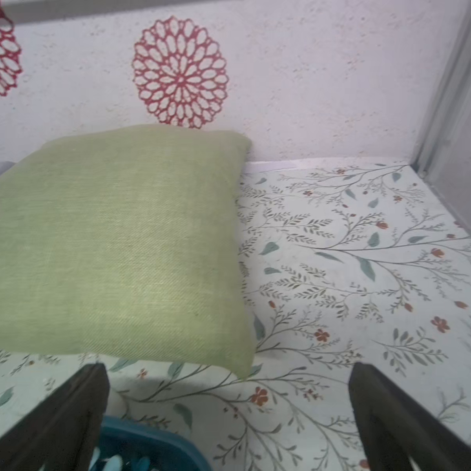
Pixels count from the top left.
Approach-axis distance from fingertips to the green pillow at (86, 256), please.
14.3 cm
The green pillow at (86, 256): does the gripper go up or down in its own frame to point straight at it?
Down
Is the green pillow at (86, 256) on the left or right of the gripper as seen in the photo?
Left
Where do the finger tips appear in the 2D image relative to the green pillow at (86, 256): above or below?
Below
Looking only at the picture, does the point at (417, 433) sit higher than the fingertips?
No
